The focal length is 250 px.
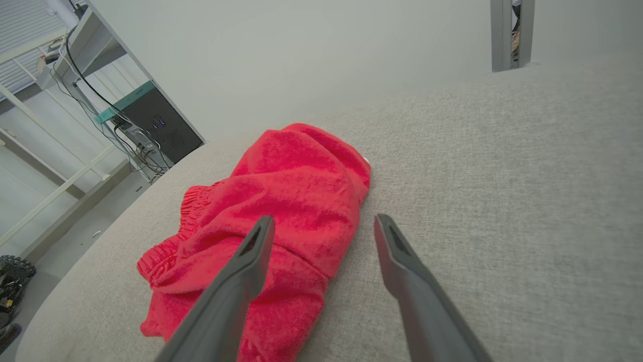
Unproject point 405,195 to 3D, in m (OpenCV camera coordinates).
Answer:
(0.056, -0.003, 0.165)

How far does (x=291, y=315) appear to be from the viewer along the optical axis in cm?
11.3

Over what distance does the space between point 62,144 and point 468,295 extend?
2445 mm

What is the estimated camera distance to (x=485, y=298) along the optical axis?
10.5 cm

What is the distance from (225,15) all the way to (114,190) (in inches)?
71.65

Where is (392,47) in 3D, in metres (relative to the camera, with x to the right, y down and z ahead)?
(0.150, -0.319, 0.517)

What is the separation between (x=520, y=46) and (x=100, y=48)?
1429 millimetres

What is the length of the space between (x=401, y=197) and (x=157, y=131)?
1.636m

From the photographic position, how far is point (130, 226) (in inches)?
15.09

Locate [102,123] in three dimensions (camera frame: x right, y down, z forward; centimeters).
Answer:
(-116.2, -40.6, 129.1)

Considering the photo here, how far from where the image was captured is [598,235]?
0.102 metres

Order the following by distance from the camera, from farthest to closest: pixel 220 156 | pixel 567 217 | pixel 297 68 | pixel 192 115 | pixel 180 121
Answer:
pixel 180 121 → pixel 192 115 → pixel 297 68 → pixel 220 156 → pixel 567 217

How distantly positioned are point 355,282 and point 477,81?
231 mm

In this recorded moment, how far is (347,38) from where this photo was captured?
53.5cm

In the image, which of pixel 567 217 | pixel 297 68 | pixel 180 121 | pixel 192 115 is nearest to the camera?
pixel 567 217

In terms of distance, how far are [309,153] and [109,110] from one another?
1.538 meters

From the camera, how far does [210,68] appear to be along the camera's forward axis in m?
0.722

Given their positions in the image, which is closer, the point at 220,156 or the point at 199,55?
the point at 220,156

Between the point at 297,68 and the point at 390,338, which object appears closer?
the point at 390,338

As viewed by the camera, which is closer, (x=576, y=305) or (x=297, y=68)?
(x=576, y=305)

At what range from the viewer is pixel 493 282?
0.354 feet

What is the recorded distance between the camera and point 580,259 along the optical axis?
0.325ft

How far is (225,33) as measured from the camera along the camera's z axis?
622 mm
